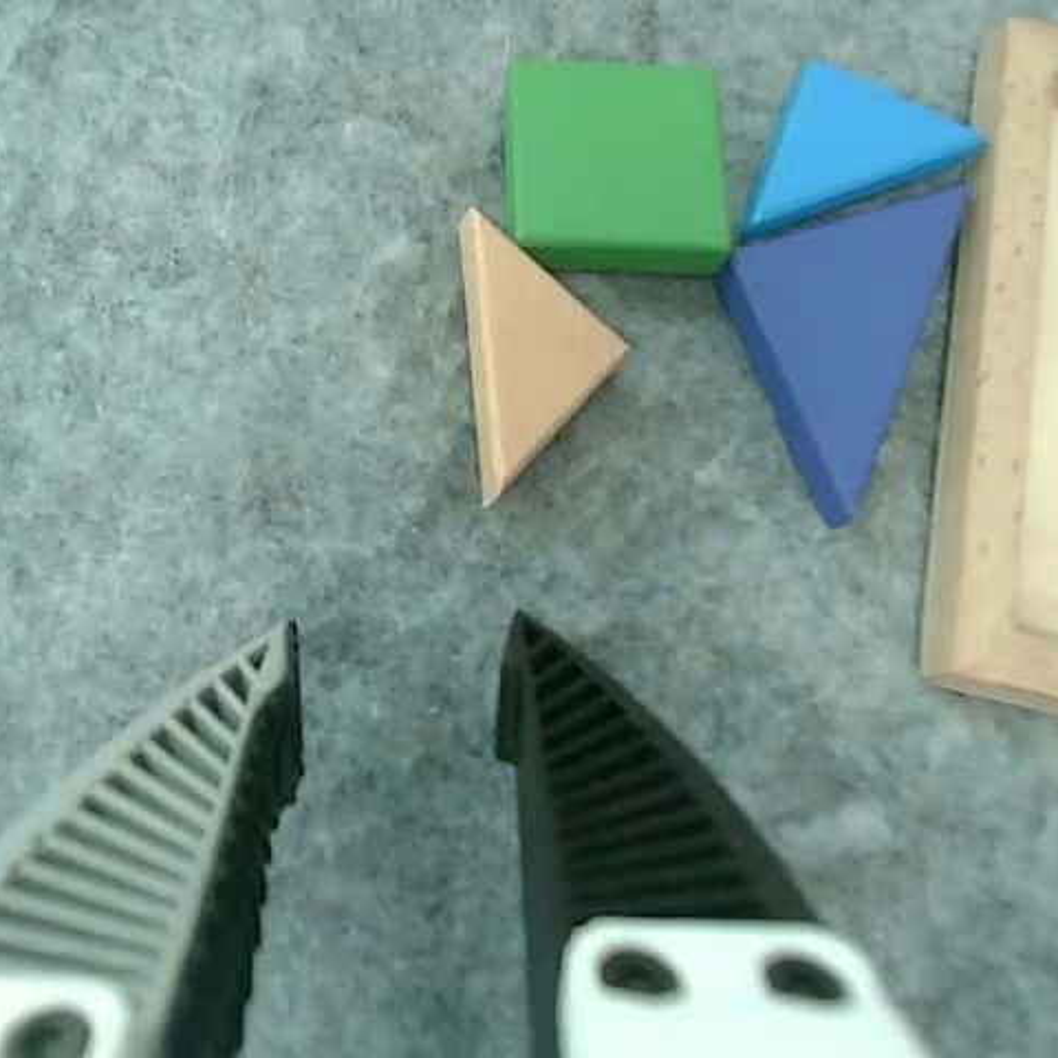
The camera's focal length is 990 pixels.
(1) If you subtract the horizontal image position of the light blue triangle at (856, 142) from that of the green square, measured from the left edge, is the result positive?
Solution: No.
(2) If the dark blue triangle at (825, 303) slid steadily leftward across the picture while the tan triangle at (541, 351) stayed put, would their side-to-side gap shrink at first?
Solution: Yes.
(3) Once the image is turned upside down by a half-turn rotation, is the dark blue triangle at (825, 303) on the left or right of the tan triangle at (541, 351)?
Solution: Left.
(4) Which way in the image would the light blue triangle at (856, 142) need to slide to cover the green square, left or right?
Solution: Left.
